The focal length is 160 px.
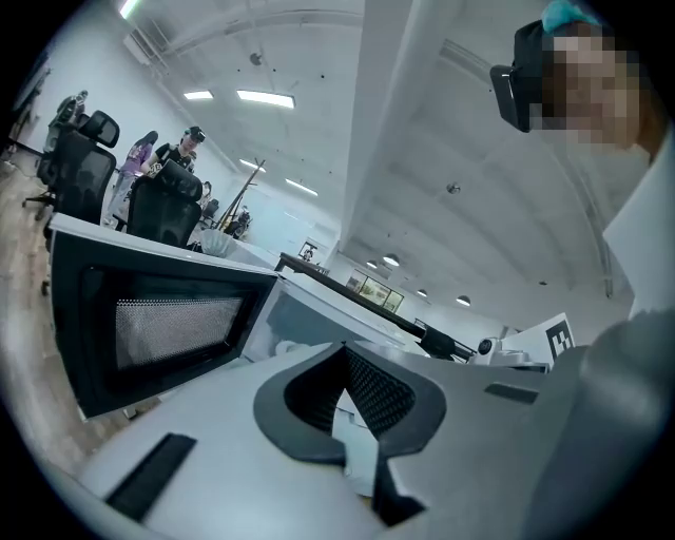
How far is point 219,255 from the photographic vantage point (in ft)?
4.12

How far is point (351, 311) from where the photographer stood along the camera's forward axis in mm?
404

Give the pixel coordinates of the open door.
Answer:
[158,327]

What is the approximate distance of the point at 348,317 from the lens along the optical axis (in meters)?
0.35

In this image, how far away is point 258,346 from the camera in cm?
36.4

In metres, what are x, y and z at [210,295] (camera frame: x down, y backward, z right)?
(0.042, -0.198, -0.189)

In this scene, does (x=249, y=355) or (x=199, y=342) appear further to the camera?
(x=249, y=355)

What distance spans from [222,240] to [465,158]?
3501mm

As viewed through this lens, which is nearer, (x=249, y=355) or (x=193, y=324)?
(x=193, y=324)

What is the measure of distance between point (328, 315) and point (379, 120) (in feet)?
4.61

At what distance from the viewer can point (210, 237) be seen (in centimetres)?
118.5

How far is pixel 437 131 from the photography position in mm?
1742

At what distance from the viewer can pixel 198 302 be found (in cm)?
18.4

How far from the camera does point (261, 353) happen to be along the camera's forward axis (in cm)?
35.7

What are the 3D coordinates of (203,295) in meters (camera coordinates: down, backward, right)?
(0.040, -0.184, -0.190)

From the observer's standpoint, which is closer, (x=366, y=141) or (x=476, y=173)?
(x=366, y=141)

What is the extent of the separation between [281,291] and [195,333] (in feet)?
0.68

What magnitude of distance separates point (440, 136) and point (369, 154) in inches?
64.14
